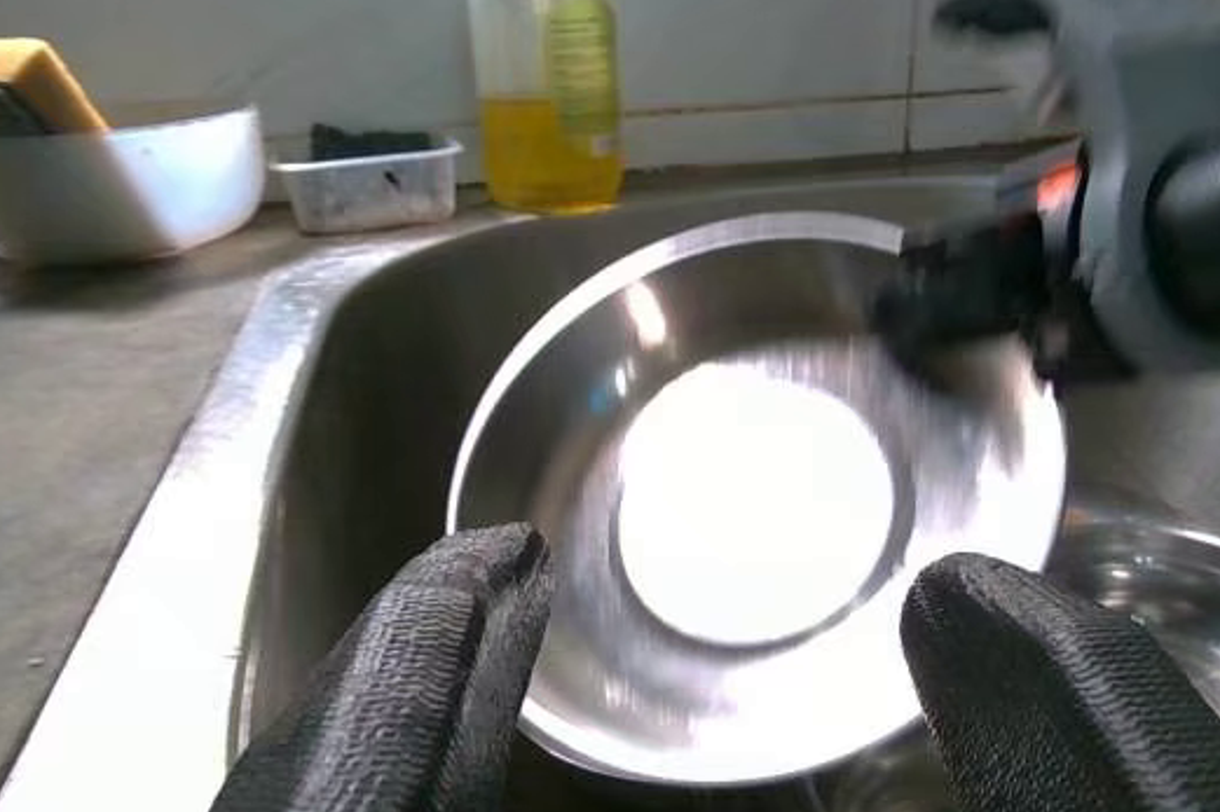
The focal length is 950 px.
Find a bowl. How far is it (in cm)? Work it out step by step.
Pixel: (151, 188)
Edges: (85, 134), (103, 259)
Size in pixels = sqrt((103 - 85)^2 + (259 - 134)^2) = 126 px
Physical size ≈ 5.1 cm
Depth = focal length * physical size / size in pixels = 950 * 5.1 / 126 = 38.5 cm
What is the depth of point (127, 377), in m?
0.284
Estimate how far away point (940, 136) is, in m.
0.564
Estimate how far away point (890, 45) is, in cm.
53.5
